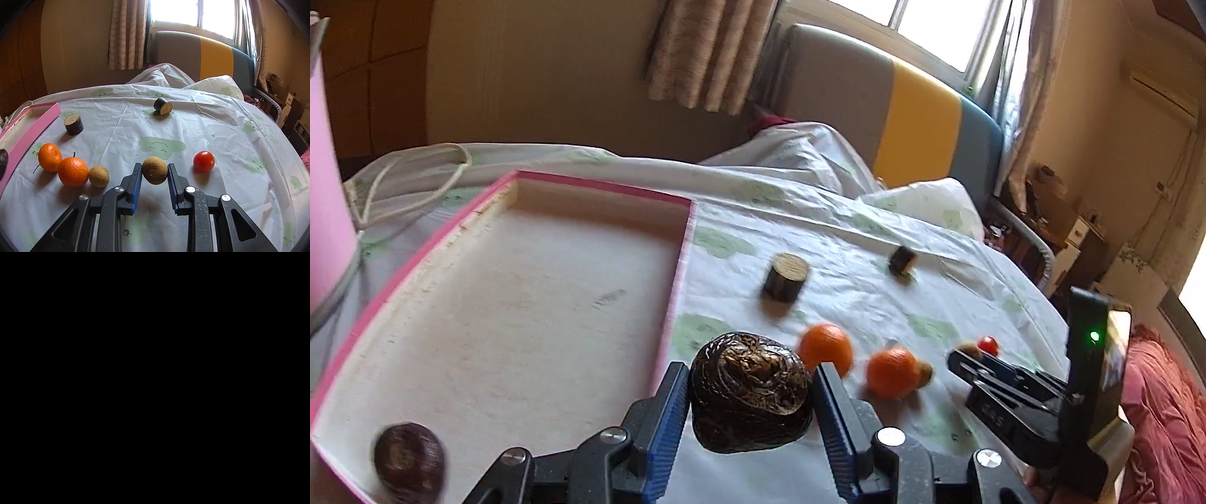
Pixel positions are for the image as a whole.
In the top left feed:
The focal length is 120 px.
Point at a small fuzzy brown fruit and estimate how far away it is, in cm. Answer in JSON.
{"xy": [155, 170], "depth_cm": 10.7}
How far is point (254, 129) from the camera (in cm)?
20.4
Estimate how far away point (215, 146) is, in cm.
18.3
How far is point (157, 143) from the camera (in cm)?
18.5
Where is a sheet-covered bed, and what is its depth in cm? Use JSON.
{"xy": [213, 120], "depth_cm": 24.6}
